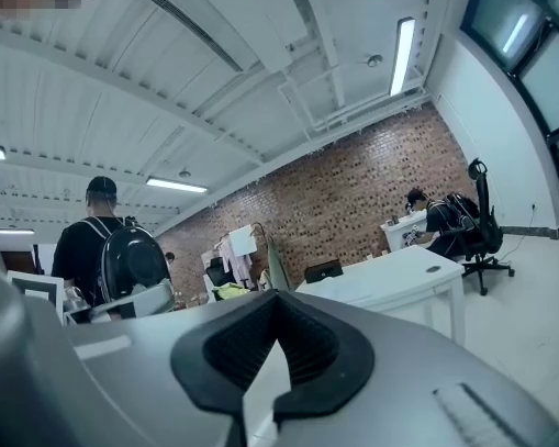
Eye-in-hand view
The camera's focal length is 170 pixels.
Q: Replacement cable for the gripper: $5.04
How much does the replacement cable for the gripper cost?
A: The replacement cable costs $5.04.
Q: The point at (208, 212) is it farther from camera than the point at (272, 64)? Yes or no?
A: Yes.
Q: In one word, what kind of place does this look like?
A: Office
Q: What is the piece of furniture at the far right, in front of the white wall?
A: A black office chair
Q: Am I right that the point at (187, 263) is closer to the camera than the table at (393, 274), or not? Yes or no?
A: No.
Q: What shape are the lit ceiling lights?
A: Long, thin rectangles
